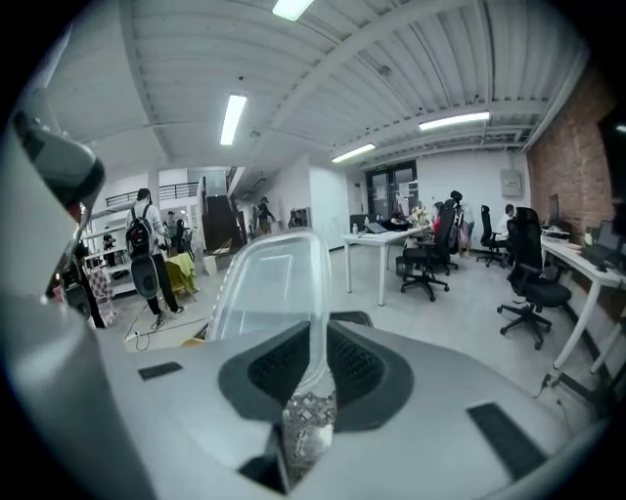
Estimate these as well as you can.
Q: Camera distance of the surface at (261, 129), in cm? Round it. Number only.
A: 233
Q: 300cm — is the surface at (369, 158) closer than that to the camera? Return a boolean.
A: false
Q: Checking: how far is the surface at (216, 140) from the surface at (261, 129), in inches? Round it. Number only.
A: 39
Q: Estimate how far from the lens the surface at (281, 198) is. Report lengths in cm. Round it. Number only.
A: 489
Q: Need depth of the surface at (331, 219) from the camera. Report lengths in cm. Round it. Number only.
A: 427
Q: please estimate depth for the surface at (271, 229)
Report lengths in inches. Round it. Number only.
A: 199
